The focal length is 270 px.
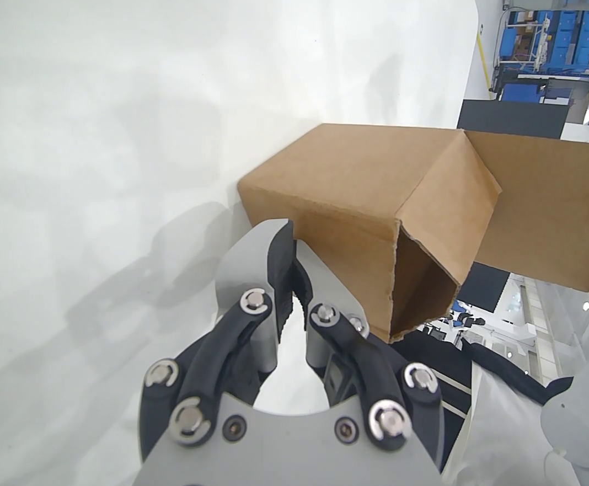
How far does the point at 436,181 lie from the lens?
101 mm

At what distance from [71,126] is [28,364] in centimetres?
7.8

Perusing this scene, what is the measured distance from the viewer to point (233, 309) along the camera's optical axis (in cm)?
7.6

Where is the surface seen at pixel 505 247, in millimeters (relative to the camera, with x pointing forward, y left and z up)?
(139, -114, -3)

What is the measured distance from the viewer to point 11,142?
0.212 feet

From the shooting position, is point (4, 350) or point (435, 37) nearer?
point (4, 350)

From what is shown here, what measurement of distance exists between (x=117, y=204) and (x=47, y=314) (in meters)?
0.043

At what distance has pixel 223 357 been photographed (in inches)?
2.61

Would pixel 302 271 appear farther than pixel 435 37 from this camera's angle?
No

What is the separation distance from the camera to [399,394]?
2.54 inches

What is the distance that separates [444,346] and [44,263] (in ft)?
2.866

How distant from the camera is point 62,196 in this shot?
0.077 metres

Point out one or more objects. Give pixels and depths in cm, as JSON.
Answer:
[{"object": "carton", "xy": [365, 187], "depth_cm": 10.1}]

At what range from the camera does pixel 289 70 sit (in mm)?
137

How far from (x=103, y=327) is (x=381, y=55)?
0.258 metres

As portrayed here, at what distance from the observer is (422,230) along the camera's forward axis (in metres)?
0.092

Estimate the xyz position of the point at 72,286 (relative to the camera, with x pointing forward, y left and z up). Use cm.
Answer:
(8.5, 7.5, -1.5)
